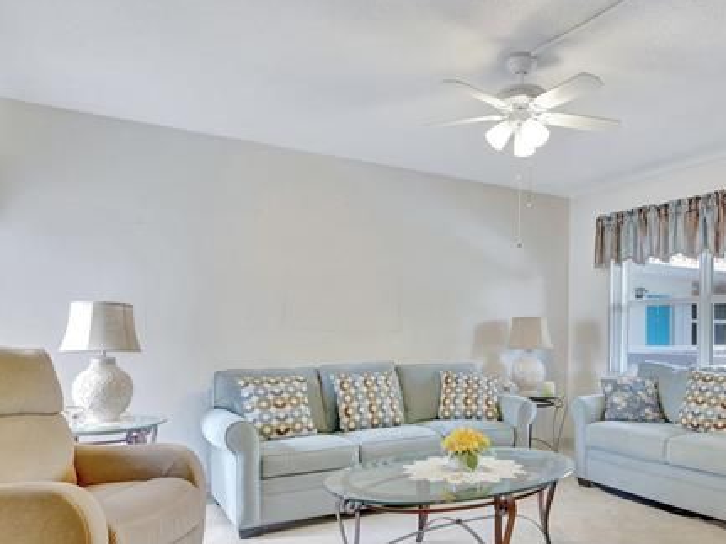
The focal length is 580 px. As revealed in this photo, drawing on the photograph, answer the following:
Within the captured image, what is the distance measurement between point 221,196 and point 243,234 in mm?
284

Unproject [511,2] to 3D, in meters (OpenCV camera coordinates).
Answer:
(0.58, -1.03, 2.29)

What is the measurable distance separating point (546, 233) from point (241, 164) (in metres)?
2.72

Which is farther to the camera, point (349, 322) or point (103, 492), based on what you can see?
point (349, 322)

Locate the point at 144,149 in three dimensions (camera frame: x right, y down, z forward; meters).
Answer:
(-1.31, -0.74, 4.13)

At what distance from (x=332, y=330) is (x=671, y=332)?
2.77m

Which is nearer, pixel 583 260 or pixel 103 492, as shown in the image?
pixel 103 492

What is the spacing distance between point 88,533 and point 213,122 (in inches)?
103

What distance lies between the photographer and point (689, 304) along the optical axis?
431 centimetres

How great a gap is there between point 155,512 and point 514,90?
240cm

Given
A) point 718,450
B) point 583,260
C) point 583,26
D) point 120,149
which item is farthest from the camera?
point 583,260

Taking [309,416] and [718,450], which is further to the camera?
[309,416]

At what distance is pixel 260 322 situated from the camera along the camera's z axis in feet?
14.1

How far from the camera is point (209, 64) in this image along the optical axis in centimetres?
317

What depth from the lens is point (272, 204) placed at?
442cm

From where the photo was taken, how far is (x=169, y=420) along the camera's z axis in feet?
12.6

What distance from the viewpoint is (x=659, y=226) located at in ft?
14.3

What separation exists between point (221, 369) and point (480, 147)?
7.69 ft

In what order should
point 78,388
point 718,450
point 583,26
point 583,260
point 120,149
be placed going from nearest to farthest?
point 583,26 < point 718,450 < point 78,388 < point 120,149 < point 583,260

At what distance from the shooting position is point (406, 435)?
3.68m

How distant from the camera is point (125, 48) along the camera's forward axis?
3065 millimetres

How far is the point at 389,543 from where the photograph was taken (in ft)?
8.92

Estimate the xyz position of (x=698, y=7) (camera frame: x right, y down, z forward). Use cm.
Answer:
(131, -104, 218)
